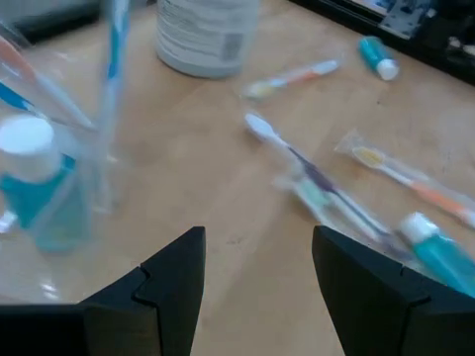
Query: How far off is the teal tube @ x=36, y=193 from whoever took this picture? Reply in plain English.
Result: The teal tube @ x=36, y=193 lies at roughly 15.2 centimetres from the camera.
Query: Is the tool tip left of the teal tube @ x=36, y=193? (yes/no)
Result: no
